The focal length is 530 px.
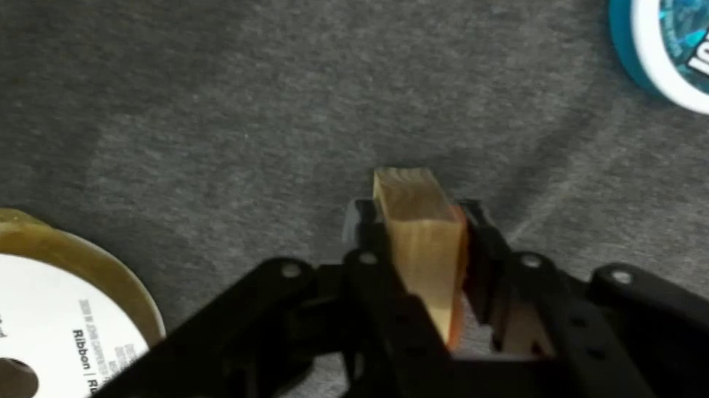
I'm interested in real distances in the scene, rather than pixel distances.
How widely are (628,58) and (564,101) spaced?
2.3cm

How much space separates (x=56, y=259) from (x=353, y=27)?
12.1 centimetres

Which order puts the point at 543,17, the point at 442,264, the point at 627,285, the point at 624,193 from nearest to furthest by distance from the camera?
the point at 627,285, the point at 442,264, the point at 543,17, the point at 624,193

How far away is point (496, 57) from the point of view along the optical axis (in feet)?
0.580

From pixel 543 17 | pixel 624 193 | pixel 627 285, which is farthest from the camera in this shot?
pixel 624 193

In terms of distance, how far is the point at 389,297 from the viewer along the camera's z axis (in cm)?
10.6

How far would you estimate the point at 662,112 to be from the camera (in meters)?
0.191

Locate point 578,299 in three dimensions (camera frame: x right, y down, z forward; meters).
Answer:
(0.045, 0.020, 0.110)

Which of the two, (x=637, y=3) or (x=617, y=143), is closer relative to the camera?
(x=637, y=3)

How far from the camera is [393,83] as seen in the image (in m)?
0.176

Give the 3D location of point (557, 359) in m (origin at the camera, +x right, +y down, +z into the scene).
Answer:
(0.034, 0.027, 0.094)

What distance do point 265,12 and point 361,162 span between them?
0.059 meters

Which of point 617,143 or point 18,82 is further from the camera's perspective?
point 617,143

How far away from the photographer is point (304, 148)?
0.592 ft

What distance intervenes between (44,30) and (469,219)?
0.141 metres

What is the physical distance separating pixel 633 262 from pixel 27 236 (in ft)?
0.722

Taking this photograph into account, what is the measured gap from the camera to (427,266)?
15.2 centimetres

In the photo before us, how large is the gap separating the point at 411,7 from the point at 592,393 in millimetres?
126

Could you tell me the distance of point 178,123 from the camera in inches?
6.78

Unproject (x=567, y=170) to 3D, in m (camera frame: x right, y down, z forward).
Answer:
(0.076, -0.011, 0.195)

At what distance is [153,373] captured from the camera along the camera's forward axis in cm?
8.7

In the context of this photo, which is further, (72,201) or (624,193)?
(624,193)

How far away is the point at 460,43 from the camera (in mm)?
174
